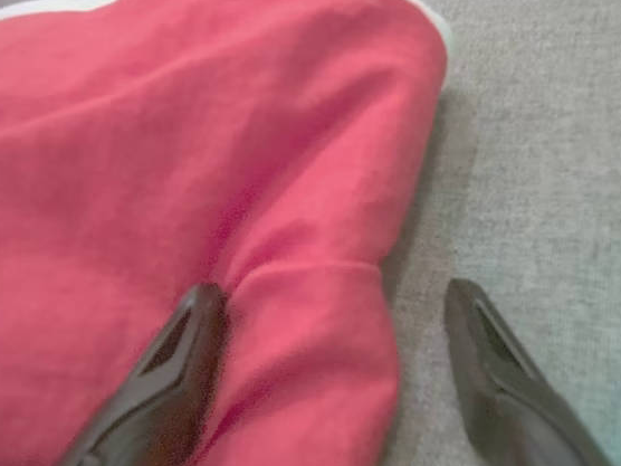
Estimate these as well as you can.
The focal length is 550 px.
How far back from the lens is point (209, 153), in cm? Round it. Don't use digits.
eleven centimetres

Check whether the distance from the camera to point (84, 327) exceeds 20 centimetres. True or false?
false

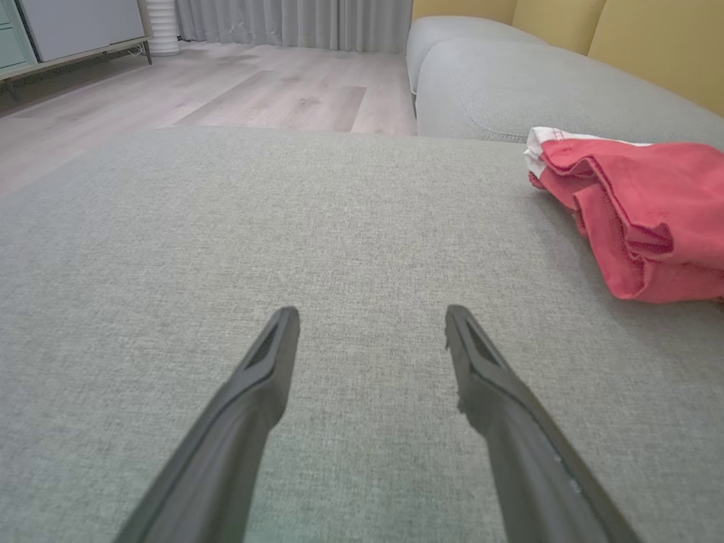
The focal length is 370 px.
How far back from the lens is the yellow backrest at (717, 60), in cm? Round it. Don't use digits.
seventy-seven centimetres

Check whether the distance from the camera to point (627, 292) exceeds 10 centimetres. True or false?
true

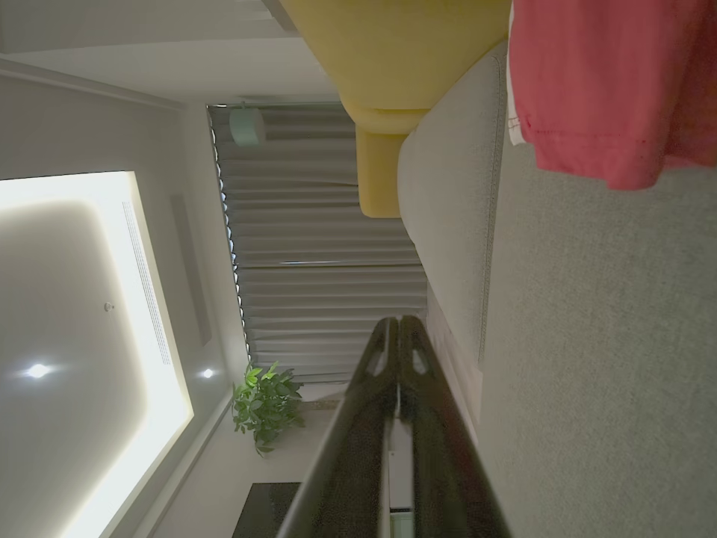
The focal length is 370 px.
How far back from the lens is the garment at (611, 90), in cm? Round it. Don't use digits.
twelve centimetres

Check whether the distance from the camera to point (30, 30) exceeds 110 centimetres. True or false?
true

